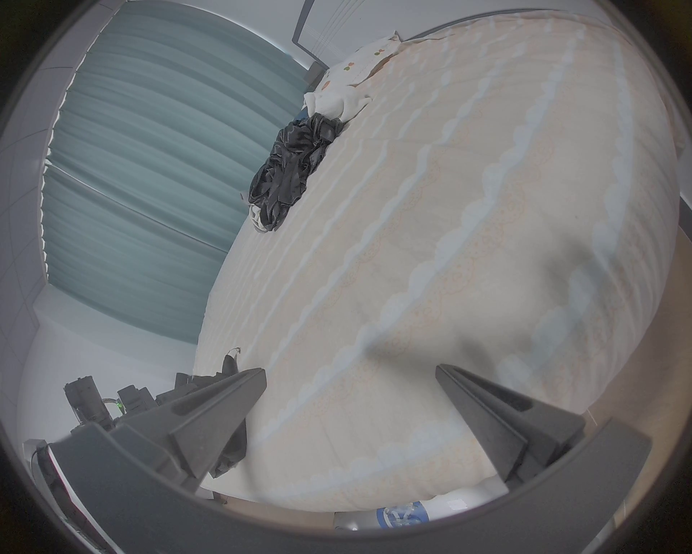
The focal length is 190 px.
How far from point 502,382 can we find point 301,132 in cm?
53.4

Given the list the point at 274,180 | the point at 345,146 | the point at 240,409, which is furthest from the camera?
the point at 274,180

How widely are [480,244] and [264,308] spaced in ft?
1.034

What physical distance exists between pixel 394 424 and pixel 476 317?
7.8 cm

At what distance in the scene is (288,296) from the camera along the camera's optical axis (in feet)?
0.825

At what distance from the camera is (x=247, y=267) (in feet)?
1.719

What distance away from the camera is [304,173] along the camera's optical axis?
0.398 metres

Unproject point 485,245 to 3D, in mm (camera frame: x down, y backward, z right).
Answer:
(-18, -93, 82)

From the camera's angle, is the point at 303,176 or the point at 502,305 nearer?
the point at 502,305

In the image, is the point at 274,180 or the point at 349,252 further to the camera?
the point at 274,180

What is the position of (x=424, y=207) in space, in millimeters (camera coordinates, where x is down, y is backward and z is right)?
(-55, -135, 62)

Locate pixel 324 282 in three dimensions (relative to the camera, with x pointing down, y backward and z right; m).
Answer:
(0.005, -0.199, -0.023)

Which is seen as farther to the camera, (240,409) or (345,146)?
(345,146)

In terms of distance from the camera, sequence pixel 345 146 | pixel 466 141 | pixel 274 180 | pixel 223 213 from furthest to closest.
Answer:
pixel 223 213
pixel 274 180
pixel 345 146
pixel 466 141

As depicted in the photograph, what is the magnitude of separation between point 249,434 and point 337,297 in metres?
0.254

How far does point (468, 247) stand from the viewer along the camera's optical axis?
10.0cm

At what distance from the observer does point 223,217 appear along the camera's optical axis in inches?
56.65

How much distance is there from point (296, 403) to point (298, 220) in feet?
0.951

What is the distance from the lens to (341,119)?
360mm

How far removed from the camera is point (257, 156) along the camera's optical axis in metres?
1.257

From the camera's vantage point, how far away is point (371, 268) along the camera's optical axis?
0.156m

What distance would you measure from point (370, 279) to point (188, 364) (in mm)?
2923

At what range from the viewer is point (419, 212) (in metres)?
0.138
